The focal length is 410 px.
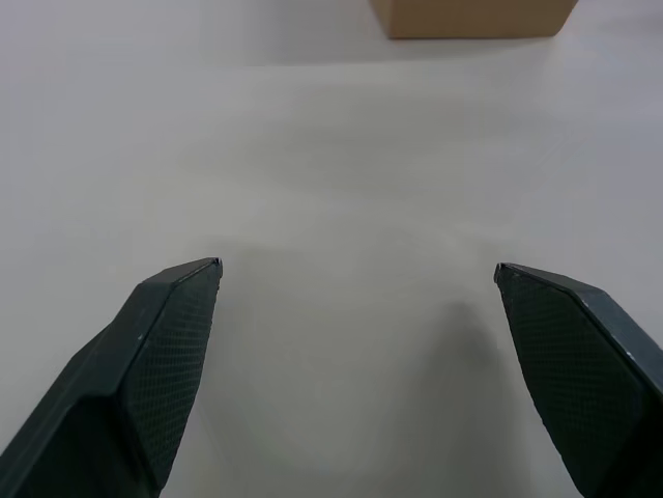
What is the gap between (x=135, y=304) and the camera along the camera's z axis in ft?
0.22

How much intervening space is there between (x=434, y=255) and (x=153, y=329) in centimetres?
8.2

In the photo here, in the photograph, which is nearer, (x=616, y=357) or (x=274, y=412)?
(x=616, y=357)

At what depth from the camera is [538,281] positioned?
3.29 inches

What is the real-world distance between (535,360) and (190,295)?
0.07 meters

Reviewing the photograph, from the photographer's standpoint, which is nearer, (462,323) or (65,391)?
(65,391)

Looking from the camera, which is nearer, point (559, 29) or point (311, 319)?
point (311, 319)

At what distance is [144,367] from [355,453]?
0.171 feet

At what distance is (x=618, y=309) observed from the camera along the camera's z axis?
2.63 inches

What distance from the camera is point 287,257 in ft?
0.39

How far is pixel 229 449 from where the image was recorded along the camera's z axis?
88mm

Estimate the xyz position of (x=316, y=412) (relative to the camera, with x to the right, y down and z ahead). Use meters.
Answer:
(-0.003, 0.038, 0.095)

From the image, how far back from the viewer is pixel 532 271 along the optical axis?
0.09m

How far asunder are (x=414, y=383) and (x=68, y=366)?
7.2cm

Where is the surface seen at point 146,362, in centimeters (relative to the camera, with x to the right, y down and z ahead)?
(-2.8, 1.7, 6.1)

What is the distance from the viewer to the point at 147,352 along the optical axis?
0.06 meters

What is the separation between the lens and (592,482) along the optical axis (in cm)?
6.5
